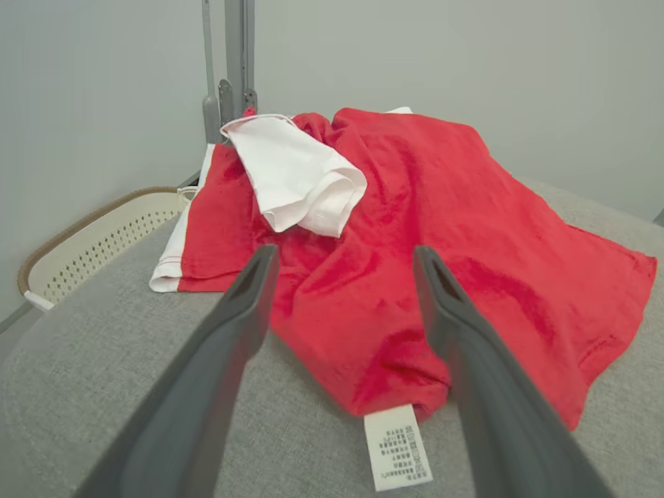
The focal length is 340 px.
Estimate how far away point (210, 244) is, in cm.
24.2
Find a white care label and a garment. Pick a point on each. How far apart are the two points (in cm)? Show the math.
White care label: at (400, 465), depth ~ 15.0 cm
Garment: at (554, 282), depth ~ 23.8 cm
Offset across the image ~ 14.5 cm
Depth offset = 23.8 - 15.0 = 8.8 cm
Straight-line distance = sqrt(offset across the image**2 + depth offset**2) = sqrt(14.5**2 + 8.8**2) = 17.0 cm
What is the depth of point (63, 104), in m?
0.487
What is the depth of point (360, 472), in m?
0.161
